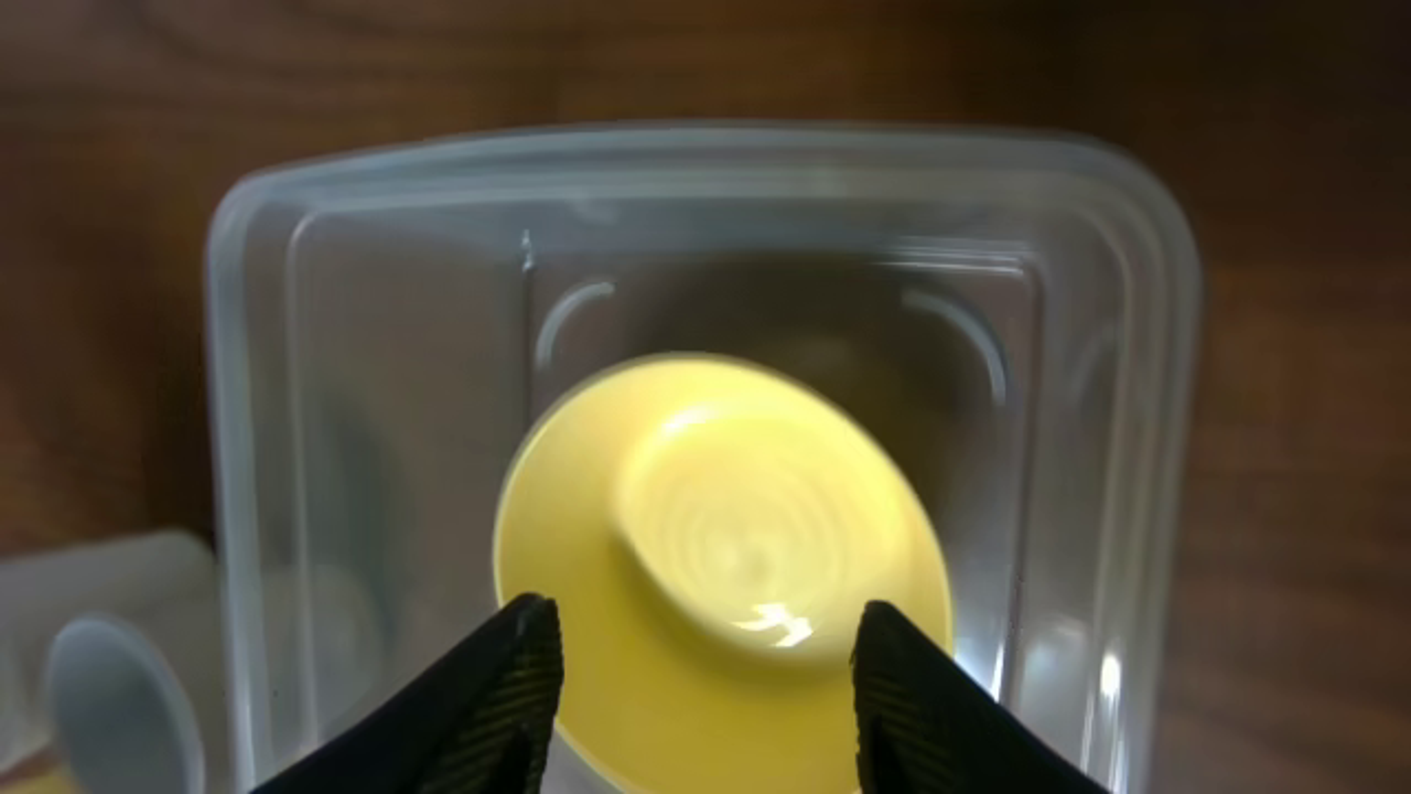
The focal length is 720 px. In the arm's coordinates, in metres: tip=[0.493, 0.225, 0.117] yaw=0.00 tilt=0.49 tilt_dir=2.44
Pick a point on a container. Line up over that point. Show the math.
Container: at (953, 272)
Where the gripper would land: (856, 470)
Error right in the image ≈ 0.024 m
Error up in the image ≈ 0.056 m
Image right, in the arm's axes = (cos(yaw), sin(yaw)) = (cos(0.00), sin(0.00)) = (1.000, 0.000)
Image up, in the arm's axes = (-sin(yaw), cos(yaw)) = (0.000, 1.000)
Move = error right × image right + error up × image up = 0.024 × (1.000, 0.000) + 0.056 × (0.000, 1.000) = (0.024, 0.056) m
New position = tip + move = (0.493, 0.225) + (0.024, 0.056) = (0.517, 0.281) m
Distance to move = √(0.024² + 0.056²) = 0.061 m
Lined up already (within 0.02 m)? 0.061 ≥ 0.02, so no
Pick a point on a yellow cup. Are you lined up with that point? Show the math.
Yellow cup: at (702, 660)
Where the gripper would land: (856, 470)
Error right in the image ≈ -0.032 m
Error up in the image ≈ -0.046 m
Image right, in the arm's axes = (cos(yaw), sin(yaw)) = (cos(0.00), sin(0.00)) = (1.000, 0.000)
Image up, in the arm's axes = (-sin(yaw), cos(yaw)) = (0.000, 1.000)
Move = error right × image right + error up × image up = -0.032 × (1.000, 0.000) + (-0.046) × (0.000, 1.000) = (-0.032, -0.046) m
New position = tip + move = (0.493, 0.225) + (-0.032, -0.046) = (0.461, 0.179) m
Distance to move = √((-0.032)² + (-0.046)²) = 0.056 m
Lined up (within 0.02 m)? 0.056 ≥ 0.02, so no
